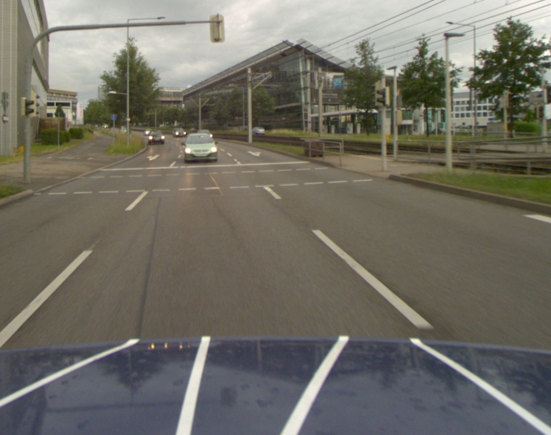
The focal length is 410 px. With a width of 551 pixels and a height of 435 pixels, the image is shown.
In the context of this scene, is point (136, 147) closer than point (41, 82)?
Yes

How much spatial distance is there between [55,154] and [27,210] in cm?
1866

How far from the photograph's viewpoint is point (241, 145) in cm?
3719

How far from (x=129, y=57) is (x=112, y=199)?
2569 cm

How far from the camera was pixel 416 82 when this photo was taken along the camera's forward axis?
150ft

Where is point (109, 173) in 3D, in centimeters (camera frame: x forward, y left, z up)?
(1638, 709, 176)

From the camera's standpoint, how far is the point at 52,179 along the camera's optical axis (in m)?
13.9

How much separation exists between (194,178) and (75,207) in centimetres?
588

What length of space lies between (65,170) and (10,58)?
64.5 ft

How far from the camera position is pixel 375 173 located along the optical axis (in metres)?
14.2

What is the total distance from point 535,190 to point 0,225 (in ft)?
34.9

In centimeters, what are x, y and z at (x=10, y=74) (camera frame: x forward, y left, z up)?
(2839, 2141, 1120)

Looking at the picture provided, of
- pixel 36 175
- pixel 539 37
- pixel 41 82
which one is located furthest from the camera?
pixel 41 82

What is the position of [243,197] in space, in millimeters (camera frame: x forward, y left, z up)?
(10293, 866, 532)

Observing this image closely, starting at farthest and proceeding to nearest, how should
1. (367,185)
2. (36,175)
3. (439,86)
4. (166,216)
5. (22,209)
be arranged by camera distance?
(439,86) > (36,175) > (367,185) > (22,209) > (166,216)

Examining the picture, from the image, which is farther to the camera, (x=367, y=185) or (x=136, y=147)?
(x=136, y=147)

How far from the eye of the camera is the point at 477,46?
1598 inches

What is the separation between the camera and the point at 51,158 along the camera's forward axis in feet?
72.1

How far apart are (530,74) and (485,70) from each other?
364 cm

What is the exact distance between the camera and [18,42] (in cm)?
2812

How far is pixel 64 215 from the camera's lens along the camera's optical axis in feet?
27.1

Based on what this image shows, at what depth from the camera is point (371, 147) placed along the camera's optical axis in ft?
94.6
